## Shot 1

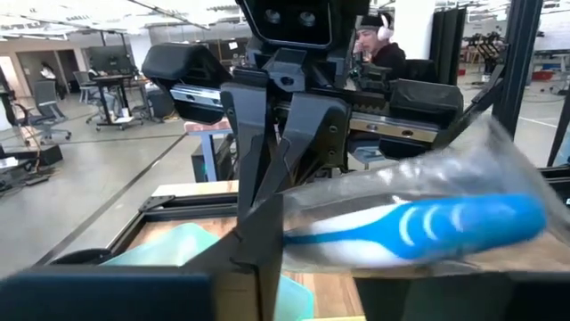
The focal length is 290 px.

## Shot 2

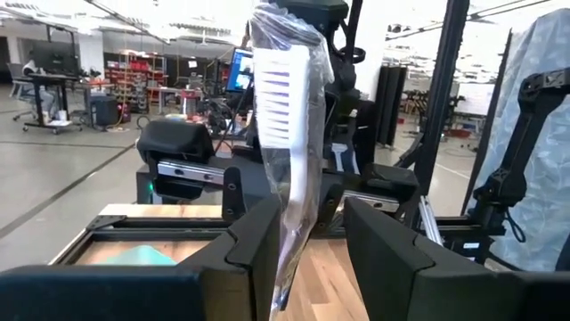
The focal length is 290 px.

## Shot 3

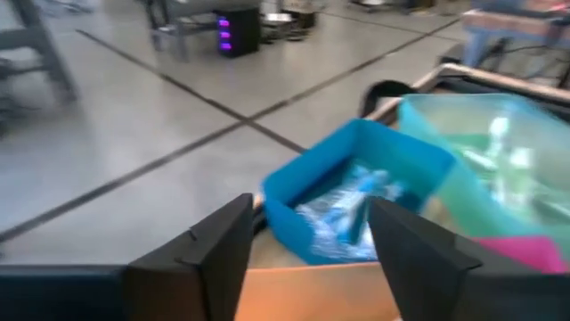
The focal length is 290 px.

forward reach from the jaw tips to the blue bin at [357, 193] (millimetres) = 153
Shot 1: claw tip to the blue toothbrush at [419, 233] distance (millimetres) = 48
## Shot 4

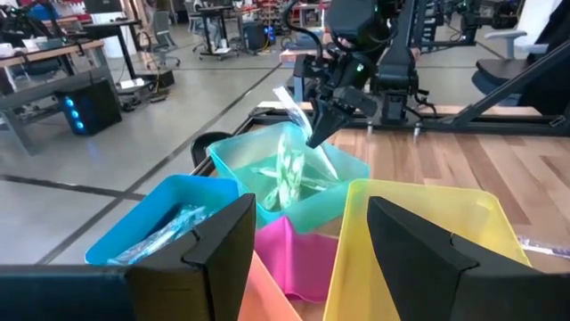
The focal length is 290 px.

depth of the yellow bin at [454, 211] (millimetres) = 404
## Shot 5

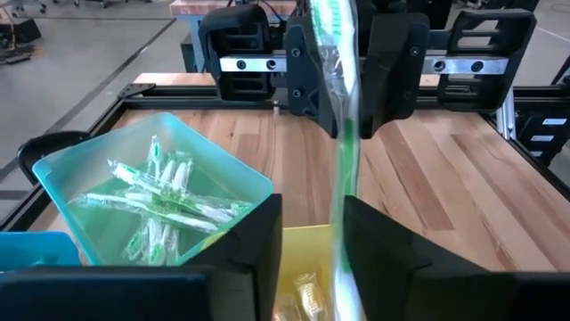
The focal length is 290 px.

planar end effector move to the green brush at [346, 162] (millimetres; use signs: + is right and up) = (13, 17)
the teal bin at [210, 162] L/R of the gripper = left
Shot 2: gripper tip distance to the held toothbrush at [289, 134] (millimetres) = 35
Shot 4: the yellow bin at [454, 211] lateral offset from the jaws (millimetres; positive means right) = 226
